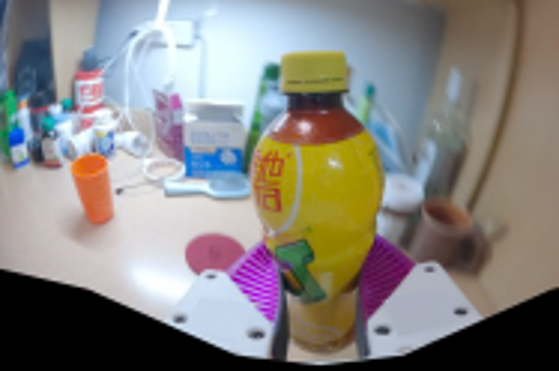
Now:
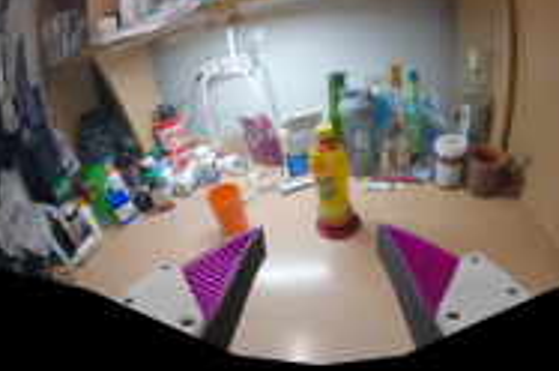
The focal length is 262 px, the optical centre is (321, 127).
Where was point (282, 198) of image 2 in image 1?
[165, 199]
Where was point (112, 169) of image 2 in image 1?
[24, 104]
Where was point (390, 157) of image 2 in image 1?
hidden
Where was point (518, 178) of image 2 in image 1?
[482, 251]
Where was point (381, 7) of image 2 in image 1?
[355, 11]
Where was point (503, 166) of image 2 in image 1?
[465, 235]
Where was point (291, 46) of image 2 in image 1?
[240, 28]
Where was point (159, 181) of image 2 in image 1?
[52, 132]
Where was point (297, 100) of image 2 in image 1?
[228, 92]
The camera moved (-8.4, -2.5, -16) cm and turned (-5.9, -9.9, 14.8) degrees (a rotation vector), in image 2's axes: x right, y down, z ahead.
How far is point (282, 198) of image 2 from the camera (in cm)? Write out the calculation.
Match in image 1: (165, 199)
Lens distortion: too large to triangulate
Depth ≈ 62.7 cm
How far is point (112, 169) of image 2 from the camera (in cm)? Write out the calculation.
Match in image 1: (24, 104)
Lens distortion: too large to triangulate
Depth ≈ 58.1 cm
